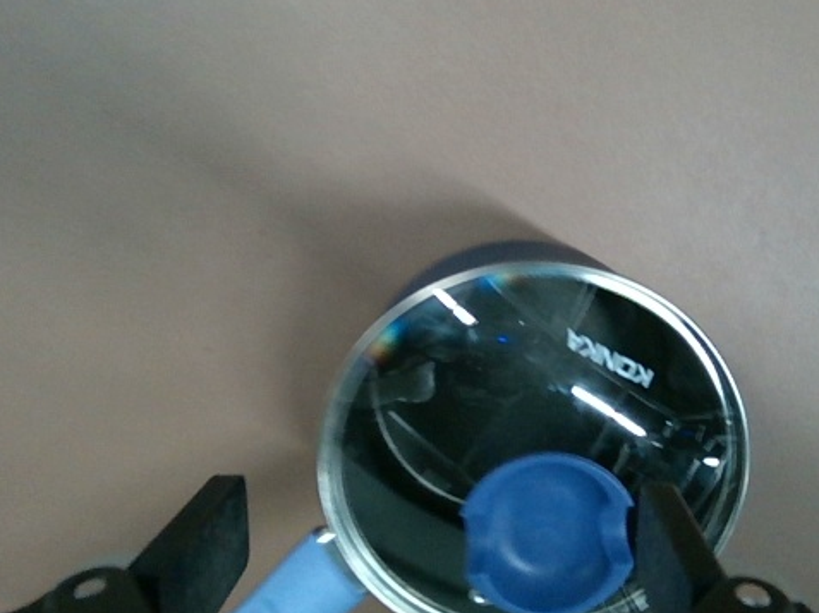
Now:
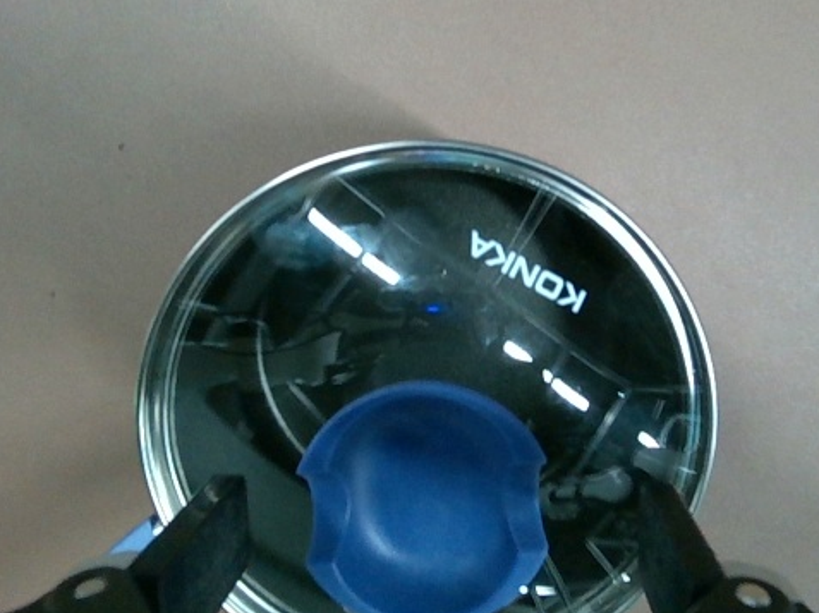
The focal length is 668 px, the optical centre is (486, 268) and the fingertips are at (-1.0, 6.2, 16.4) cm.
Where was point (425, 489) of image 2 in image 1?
[545, 525]
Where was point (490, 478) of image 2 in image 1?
[590, 515]
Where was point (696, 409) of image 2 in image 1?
[731, 431]
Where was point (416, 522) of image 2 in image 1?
[539, 546]
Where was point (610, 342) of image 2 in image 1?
[662, 387]
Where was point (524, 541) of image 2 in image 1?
[616, 557]
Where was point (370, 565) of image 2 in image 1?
[508, 575]
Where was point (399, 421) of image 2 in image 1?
[526, 481]
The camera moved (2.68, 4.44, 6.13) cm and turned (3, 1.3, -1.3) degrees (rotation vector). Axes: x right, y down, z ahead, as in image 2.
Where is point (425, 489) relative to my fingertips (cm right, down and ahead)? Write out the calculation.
Match in image 1: (545, 525)
Lens distortion: small
With the camera's turn undone = (545, 525) rotated by (-3, -1.3, 1.3) degrees = (525, 567)
Disparity in x = 525 - 425 = 100 px
Pixels from centre = 525 - 486 = 39 px
Depth = (focal length * move right - pixels from centre * move ahead) / disparity = (668 * 2.68 - 39 * 6.13) / 100 = (1790.24 - 239.07) / 100 = 1551.17 / 100 = 15.5 cm
Right of the camera = (x - centre x) * depth / focal length = (425 - 486) * 15.5 / 668 = -1.4 cm
Down from the camera = (y - centre y) * depth / focal length = (489 - 268) * 15.5 / 668 = 5.1 cm
From the fingertips = (right, down, depth) - fingertips = (-1.4, 5.1, 15.5) - (-1.0, 6.2, 16.4) = (-0.4, -1.1, -0.9) cm
Is that point where the fingertips would close? maybe
